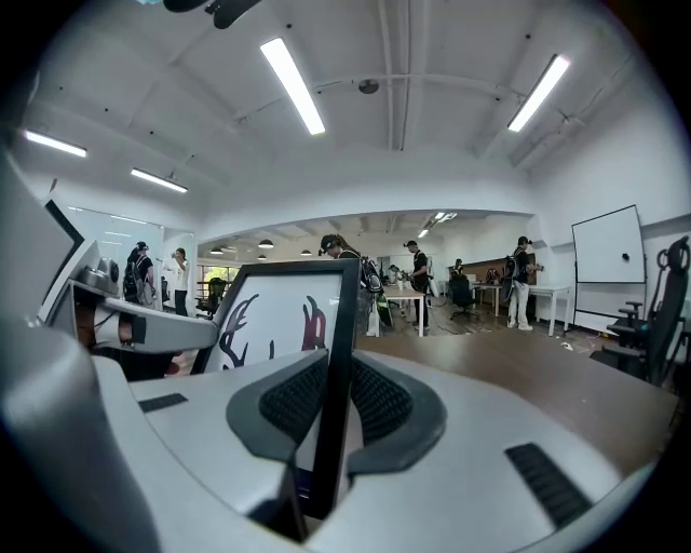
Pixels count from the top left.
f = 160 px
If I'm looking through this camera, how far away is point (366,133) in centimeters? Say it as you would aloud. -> two hundred twenty-nine centimetres
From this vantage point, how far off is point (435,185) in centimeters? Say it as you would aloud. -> two hundred thirty-seven centimetres
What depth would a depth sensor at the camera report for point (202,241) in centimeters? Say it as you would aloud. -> three hundred fifty-nine centimetres
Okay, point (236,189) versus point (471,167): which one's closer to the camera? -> point (471,167)
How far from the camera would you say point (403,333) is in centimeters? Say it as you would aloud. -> two hundred seventy-six centimetres
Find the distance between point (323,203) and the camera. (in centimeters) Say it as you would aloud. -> two hundred seventy-eight centimetres
